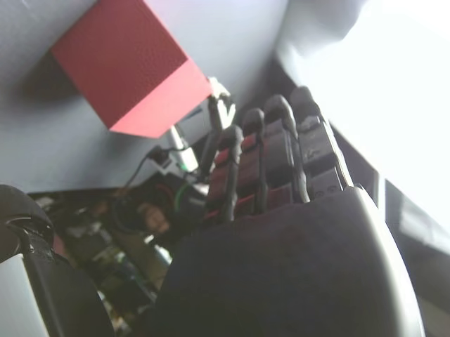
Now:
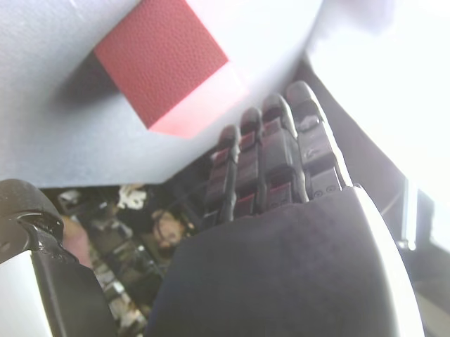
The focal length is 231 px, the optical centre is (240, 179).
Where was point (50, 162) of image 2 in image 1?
[13, 167]
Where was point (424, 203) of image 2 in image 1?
[390, 193]
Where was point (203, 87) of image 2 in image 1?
[163, 85]
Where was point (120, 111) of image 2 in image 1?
[85, 112]
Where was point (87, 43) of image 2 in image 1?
[43, 43]
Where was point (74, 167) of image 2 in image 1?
[39, 172]
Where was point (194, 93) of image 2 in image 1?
[154, 91]
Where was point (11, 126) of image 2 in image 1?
out of view
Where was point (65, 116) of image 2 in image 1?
[25, 119]
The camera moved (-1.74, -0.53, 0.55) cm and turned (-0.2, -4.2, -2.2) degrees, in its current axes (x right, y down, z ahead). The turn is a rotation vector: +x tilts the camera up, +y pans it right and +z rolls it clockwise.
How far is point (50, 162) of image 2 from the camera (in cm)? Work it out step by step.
Match in image 1: (13, 167)
Lens distortion: too large to triangulate
Depth by eye ≈ 33.5 cm
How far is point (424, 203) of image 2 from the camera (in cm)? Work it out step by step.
Match in image 1: (390, 193)
Lens distortion: small
Without the rotation = (390, 193) rotated by (0.2, 4.2, 2.2) degrees = (415, 199)
Disparity in x = 415 - 424 = -9 px, too small to triangulate
Depth by eye ≈ 60.3 cm
